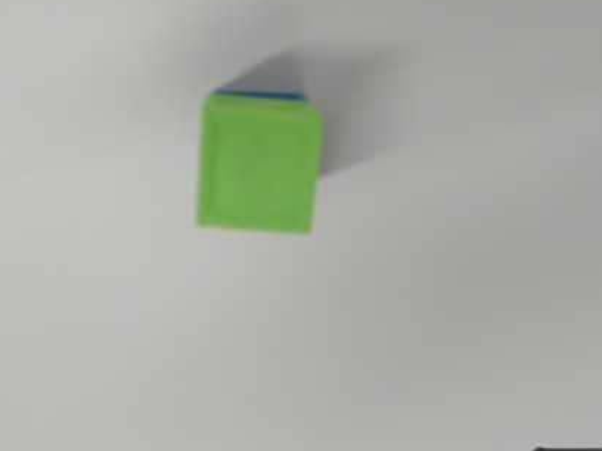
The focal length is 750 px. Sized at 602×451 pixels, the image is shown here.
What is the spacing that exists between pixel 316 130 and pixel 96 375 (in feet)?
0.804

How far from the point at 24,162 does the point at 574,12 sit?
32.3 cm

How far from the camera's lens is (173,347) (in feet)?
1.554

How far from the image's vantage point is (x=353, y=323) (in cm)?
47.5

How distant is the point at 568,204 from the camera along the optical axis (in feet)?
1.509

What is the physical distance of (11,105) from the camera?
0.429 m

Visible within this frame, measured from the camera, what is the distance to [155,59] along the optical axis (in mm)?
426

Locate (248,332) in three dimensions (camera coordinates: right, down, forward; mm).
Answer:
(-33, 68, 473)

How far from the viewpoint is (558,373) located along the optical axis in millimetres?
490

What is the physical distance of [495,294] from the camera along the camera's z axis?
47.3 centimetres

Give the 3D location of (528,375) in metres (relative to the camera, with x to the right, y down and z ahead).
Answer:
(0.146, 0.097, 0.490)

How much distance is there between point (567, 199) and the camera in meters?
0.459

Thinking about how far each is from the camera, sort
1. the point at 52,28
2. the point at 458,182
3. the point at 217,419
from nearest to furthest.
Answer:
the point at 52,28 → the point at 458,182 → the point at 217,419

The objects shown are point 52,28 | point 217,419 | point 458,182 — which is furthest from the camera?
point 217,419

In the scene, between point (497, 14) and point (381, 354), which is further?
point (381, 354)

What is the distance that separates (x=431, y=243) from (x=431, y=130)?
69 mm

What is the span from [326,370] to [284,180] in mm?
187

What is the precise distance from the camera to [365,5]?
42.4cm

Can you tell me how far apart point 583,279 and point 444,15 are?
0.182 metres

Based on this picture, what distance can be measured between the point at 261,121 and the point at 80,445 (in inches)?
11.17

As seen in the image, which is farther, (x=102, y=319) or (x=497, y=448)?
(x=497, y=448)

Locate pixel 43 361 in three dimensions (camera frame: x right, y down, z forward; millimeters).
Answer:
(-167, 89, 472)

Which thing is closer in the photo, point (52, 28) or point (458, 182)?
point (52, 28)
